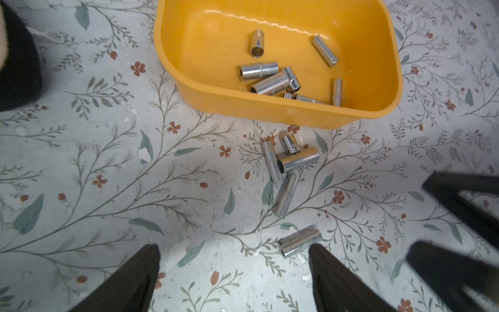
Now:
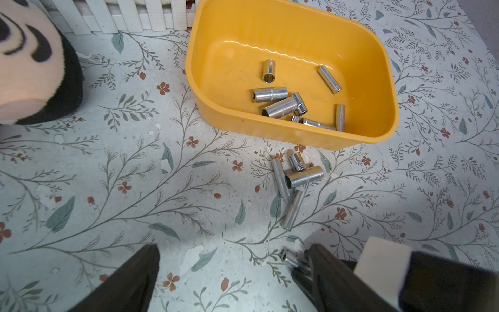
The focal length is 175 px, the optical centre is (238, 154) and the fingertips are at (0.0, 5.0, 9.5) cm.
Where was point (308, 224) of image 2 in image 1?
[303, 210]
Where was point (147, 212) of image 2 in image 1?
[126, 207]
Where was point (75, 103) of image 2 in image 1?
[31, 87]
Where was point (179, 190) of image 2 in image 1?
[161, 181]
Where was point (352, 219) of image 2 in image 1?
[351, 202]
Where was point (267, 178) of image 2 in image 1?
[258, 163]
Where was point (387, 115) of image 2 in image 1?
[390, 87]
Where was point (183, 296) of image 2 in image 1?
[170, 293]
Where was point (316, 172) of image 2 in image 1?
[311, 154]
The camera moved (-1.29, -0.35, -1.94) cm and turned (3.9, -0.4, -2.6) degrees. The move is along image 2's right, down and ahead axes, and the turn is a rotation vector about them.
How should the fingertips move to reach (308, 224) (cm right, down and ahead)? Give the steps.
Same point in image 1: (303, 210)
Lens distortion: small
With the camera's turn undone = (303, 210) rotated by (-3.9, 0.4, 2.6) degrees = (303, 227)
Parallax in x = 303 - 308 = -5 px, too small to triangulate
Depth by eye ≈ 21.3 cm
Right of the camera ≈ 8.5 cm
Down from the camera ≈ 8.0 cm
From the fingertips = (right, down, depth) - fingertips = (8.5, 8.0, 21.3) - (0.0, 5.0, 9.5) = (8.5, 3.0, 11.8) cm
If I closed now, would that point be between the fingertips? no
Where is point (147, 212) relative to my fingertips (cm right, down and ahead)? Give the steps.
Same point in image 1: (126, 207)
Lens distortion: small
With the camera's turn undone = (126, 207) rotated by (-3.9, 0.4, 2.6) degrees = (123, 215)
Parallax in x = 123 - 147 = -24 px
Pixels from centre = 123 - 238 = -115 px
Depth = (focal length * move right - pixels from centre * move ahead) / parallax = (175 * (-1.29) - (-115) * (-1.94)) / (-24) = (-225.75 - 223.1) / (-24) = -448.85 / (-24) = 18.7 cm
Right of the camera ≈ -9.7 cm
Down from the camera ≈ 5.8 cm
From the fingertips = (right, down, depth) - fingertips = (-9.7, 5.8, 18.7) - (0.0, 5.0, 9.5) = (-9.7, 0.8, 9.2) cm
If I closed now, would that point be between the fingertips? no
